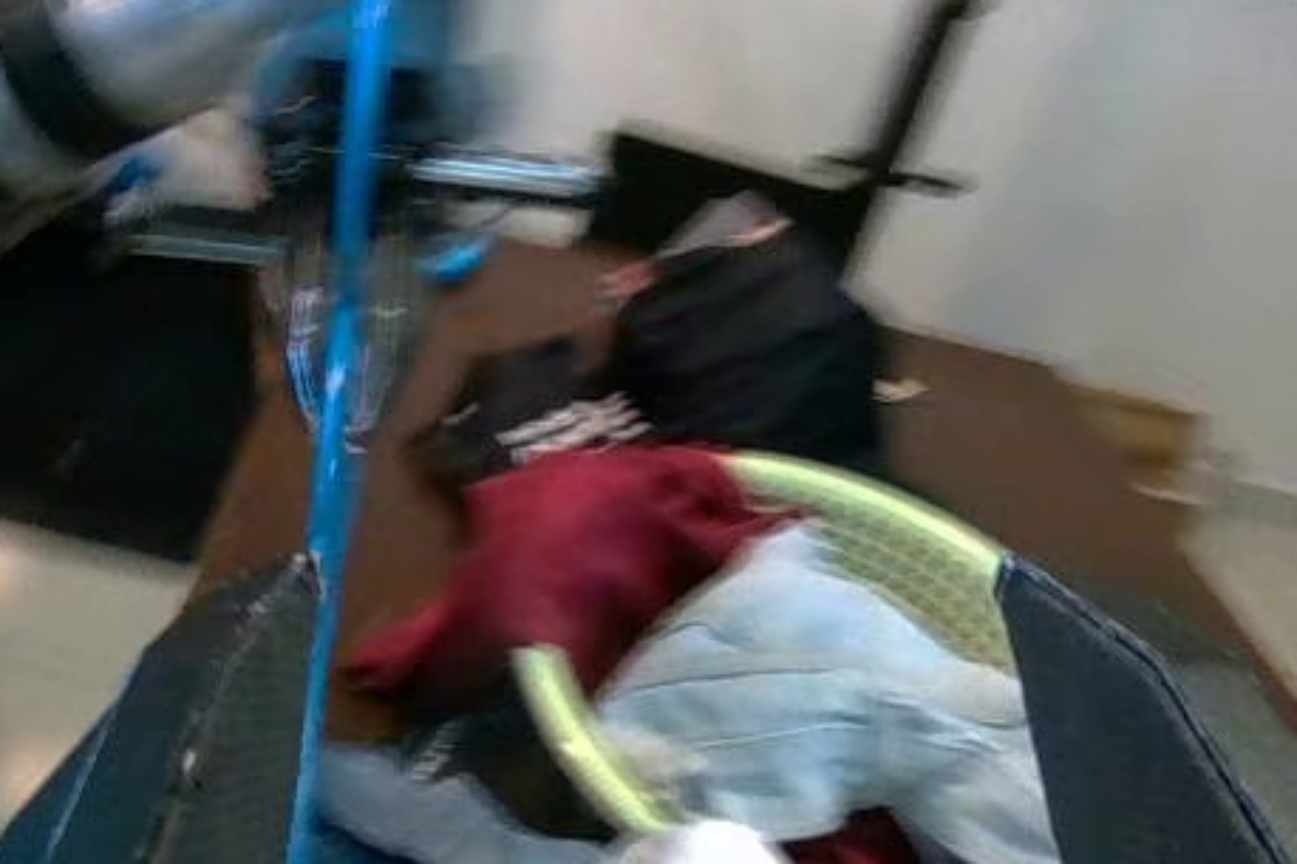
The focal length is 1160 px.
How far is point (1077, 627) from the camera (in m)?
0.096
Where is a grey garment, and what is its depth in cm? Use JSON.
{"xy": [794, 706], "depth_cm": 45.8}
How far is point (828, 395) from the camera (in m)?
0.661
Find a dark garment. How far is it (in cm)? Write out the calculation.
Pixel: (587, 536)
Endpoints: (408, 701), (690, 448)
Size in the image = sqrt((690 - 408)^2 + (701 - 448)^2) = 379 px
Physical size: about 18.5 cm
Depth = focal length * physical size / size in the image = 1160 * 18.5 / 379 = 56.6 cm
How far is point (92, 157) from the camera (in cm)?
38.2
